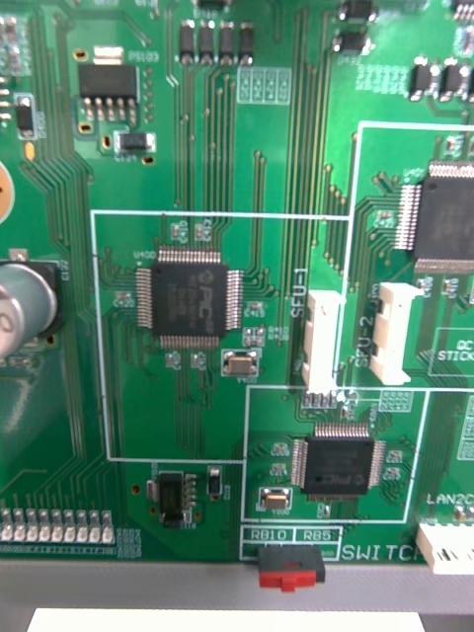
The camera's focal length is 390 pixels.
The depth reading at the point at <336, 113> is 1.8 inches.
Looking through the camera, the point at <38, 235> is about 2.0 inches away.
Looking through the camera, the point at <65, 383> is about 2.2 inches away.
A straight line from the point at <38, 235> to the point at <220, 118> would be 1.1 inches long.
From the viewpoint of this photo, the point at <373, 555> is 2.5 inches away.
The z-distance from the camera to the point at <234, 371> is 2.1 inches.
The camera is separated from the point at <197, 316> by 2.0 inches.
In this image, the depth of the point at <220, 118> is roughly 1.8 inches.
